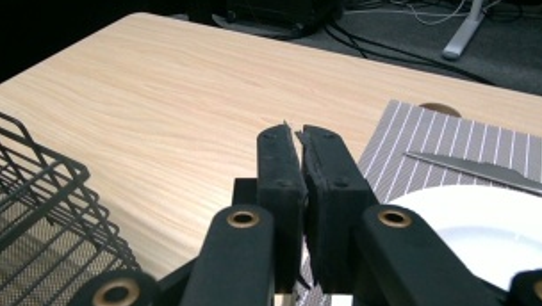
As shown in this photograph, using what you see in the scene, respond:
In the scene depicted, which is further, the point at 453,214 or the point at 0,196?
the point at 0,196

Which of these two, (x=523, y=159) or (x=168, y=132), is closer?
(x=523, y=159)

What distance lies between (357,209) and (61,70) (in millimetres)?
588

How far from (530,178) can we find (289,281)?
0.35 meters

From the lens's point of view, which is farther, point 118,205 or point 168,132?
point 168,132

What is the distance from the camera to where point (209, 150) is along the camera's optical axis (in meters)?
0.40

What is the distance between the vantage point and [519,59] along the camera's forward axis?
163.2 cm

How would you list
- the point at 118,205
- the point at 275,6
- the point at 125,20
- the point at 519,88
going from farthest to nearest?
the point at 275,6 > the point at 519,88 > the point at 125,20 > the point at 118,205

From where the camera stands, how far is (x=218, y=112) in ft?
1.48

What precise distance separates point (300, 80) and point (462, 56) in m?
1.46

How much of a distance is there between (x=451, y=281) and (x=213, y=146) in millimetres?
364

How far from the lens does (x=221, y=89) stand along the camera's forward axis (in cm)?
48.6

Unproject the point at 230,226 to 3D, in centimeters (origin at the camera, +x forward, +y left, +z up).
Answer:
(6.9, 0.7, -1.3)

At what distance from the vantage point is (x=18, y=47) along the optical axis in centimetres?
116.8

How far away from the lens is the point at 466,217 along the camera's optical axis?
0.29 meters

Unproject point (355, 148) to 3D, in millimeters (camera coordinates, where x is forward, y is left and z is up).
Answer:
(394, -85, 5)

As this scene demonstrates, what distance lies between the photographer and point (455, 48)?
163.5 centimetres

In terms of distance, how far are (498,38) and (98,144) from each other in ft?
6.25

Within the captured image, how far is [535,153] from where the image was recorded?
0.37 meters

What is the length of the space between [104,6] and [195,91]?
1.18m

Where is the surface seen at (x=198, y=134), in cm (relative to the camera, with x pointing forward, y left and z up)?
(42.5, 8.0, 2.1)

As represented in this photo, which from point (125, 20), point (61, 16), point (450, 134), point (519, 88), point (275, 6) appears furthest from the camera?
point (275, 6)

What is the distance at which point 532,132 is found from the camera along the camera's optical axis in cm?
39.5
